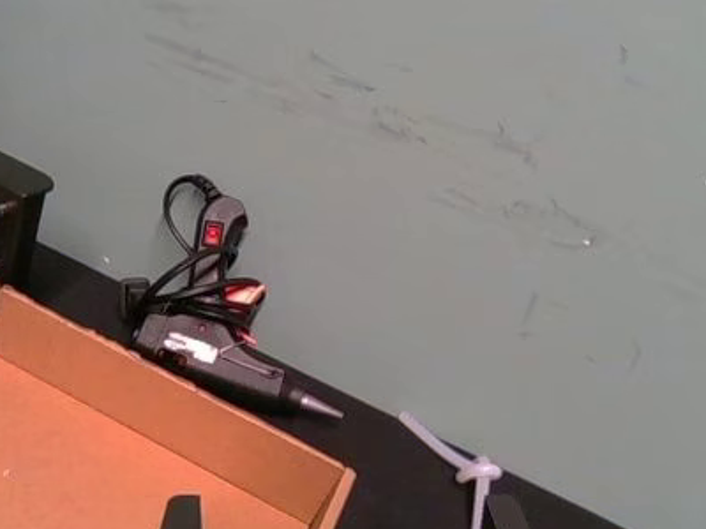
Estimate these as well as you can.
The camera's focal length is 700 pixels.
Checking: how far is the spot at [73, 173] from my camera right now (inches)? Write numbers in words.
eighteen inches
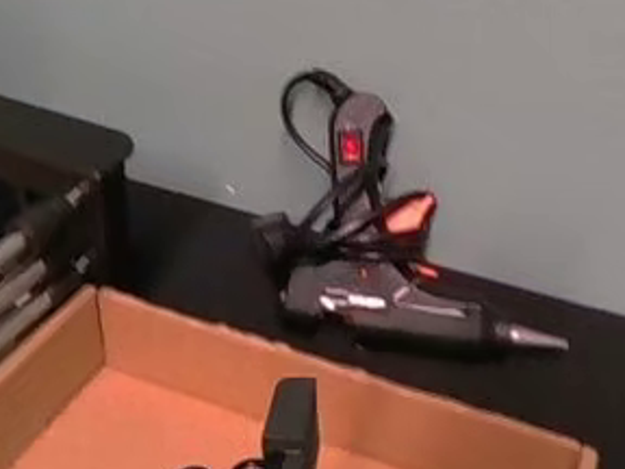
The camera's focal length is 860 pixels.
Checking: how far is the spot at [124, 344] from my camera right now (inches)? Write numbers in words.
fourteen inches
